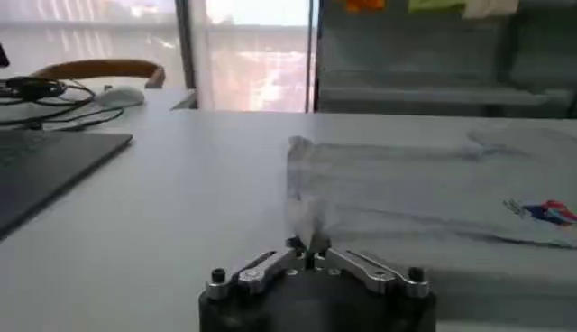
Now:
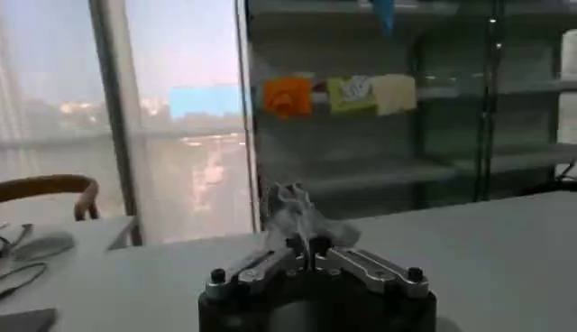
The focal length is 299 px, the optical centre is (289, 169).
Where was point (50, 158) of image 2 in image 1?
[123, 43]
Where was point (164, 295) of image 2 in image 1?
[219, 142]
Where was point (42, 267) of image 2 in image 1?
[120, 111]
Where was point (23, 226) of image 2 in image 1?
[105, 86]
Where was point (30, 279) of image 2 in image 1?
[111, 117]
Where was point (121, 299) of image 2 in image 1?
[182, 140]
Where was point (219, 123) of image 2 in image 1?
[282, 20]
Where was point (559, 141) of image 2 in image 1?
out of view
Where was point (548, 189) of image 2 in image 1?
out of view
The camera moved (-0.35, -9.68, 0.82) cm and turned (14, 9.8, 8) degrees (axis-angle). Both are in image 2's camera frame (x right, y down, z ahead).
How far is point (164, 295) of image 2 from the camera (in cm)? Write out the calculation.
In image 1: (219, 142)
Lens distortion: small
With the camera's turn undone = (219, 142) rotated by (-14, -9.8, -8) degrees = (163, 231)
Disparity in y = 231 - 295 = -64 px
Pixels from centre = 231 - 169 = 62 px
Depth = (focal length * move down - pixels from centre * move ahead) / disparity = (299 * (-9.68) - 62 * 0.82) / (-64) = (-2894.32 - 50.84) / (-64) = -2945.16 / (-64) = 46.0 cm
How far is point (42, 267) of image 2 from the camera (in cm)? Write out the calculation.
In image 1: (120, 111)
Lens distortion: small
With the camera's turn undone = (120, 111) rotated by (-14, -9.8, -8) degrees = (44, 213)
Disparity in y = 213 - 267 = -54 px
Pixels from centre = 213 - 169 = 44 px
Depth = (focal length * move down - pixels from centre * move ahead) / disparity = (299 * (-9.68) - 44 * 0.82) / (-54) = (-2894.32 - 36.08) / (-54) = -2930.4 / (-54) = 54.3 cm
